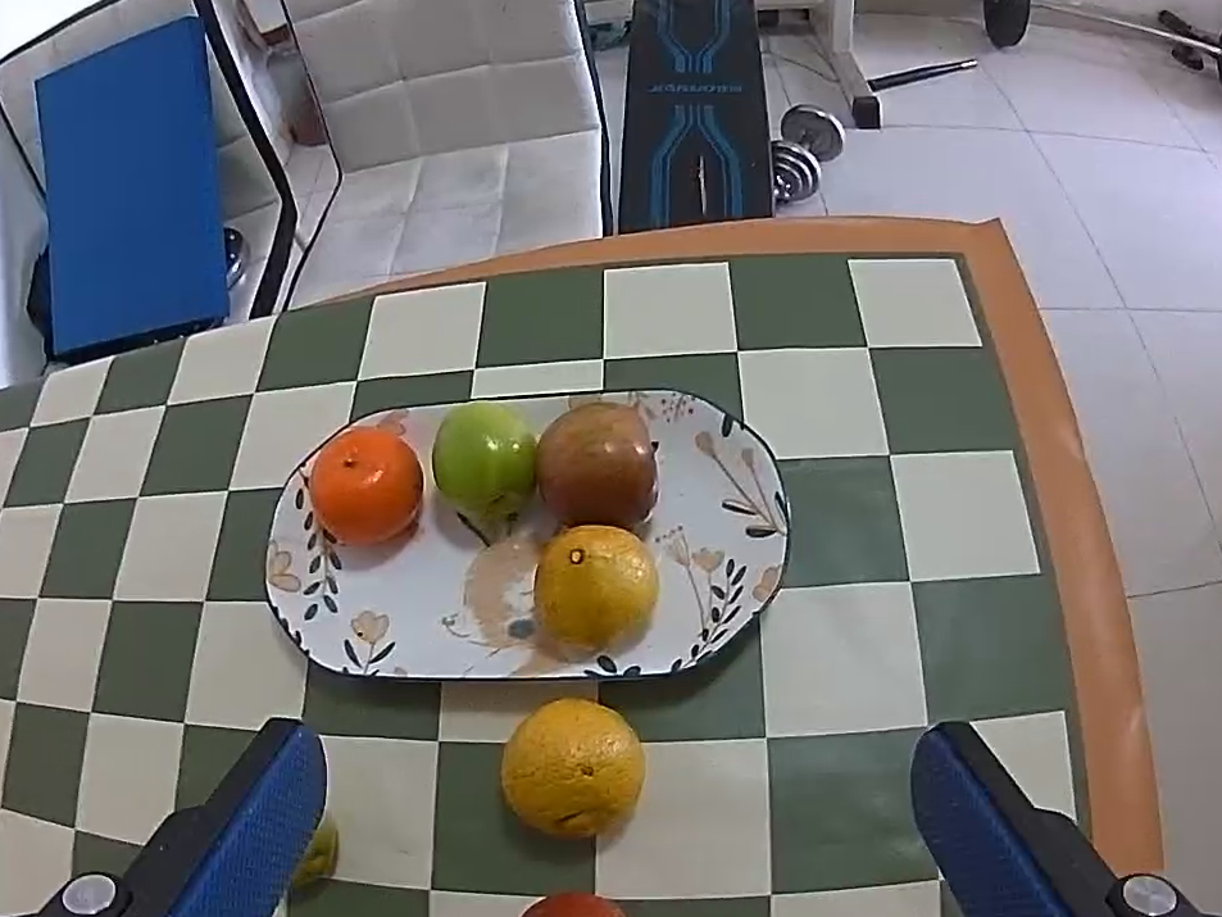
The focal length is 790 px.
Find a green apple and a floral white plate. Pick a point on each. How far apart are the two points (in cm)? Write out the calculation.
Green apple: at (481, 458), depth ≈ 38.1 cm
Floral white plate: at (439, 603), depth ≈ 40.1 cm
Offset across the image ≈ 7.8 cm
Depth offset = 40.1 - 38.1 = 2.0 cm
Total distance = √(offset across the image² + depth offset²) = √(7.8² + 2.0²) = 8.1 cm
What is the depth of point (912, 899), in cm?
31.3
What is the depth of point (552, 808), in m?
0.309
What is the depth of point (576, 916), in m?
0.293
